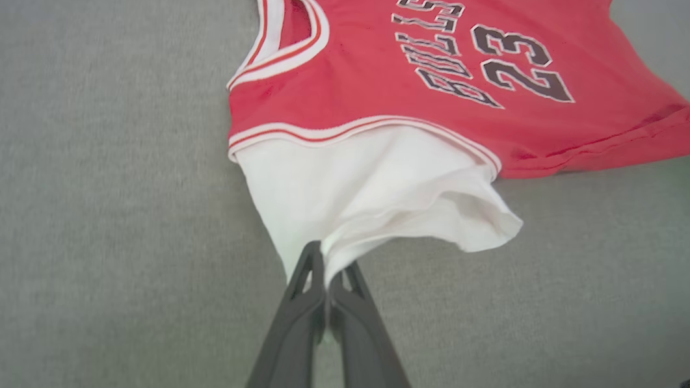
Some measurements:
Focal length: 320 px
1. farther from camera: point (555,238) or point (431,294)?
My answer is point (555,238).
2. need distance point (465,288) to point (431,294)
0.027m
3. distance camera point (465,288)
It's about 0.221m away.
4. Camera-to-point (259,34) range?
Maybe 0.269m.
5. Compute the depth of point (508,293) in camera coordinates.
Approximately 0.227m.
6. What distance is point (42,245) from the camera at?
Approximately 0.177m.
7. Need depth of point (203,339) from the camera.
I'd say 0.176m.
